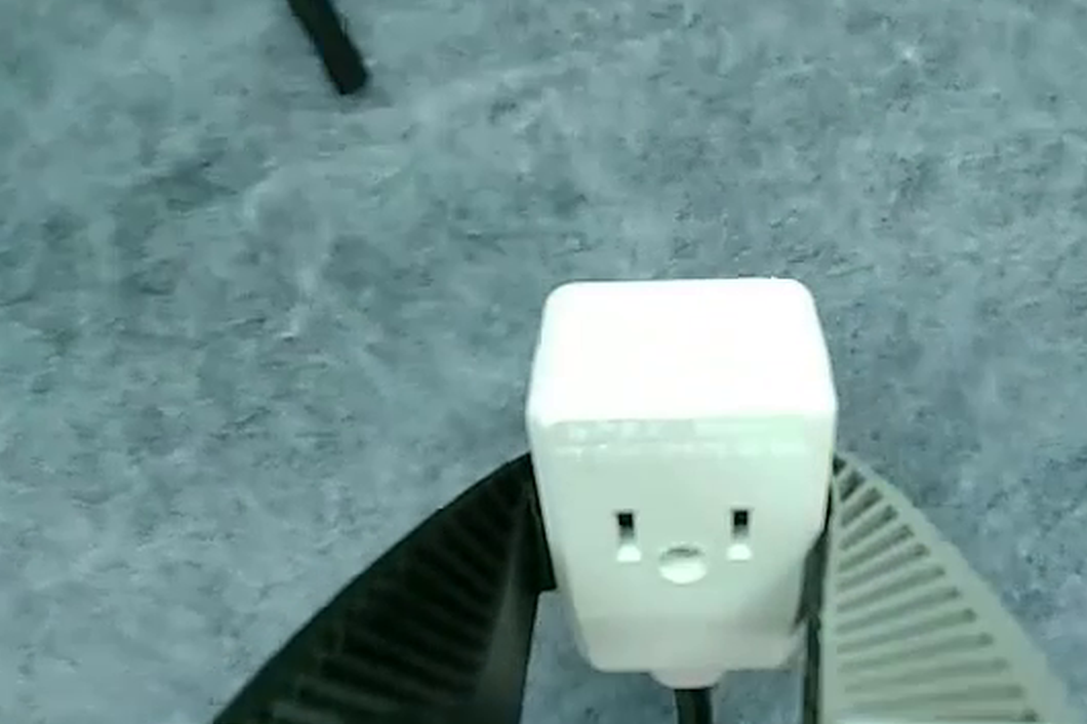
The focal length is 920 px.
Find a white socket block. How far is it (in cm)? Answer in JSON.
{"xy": [683, 394], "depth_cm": 10.4}
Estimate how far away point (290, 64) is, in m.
0.129
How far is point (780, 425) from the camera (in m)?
0.103
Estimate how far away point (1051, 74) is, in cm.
13.2
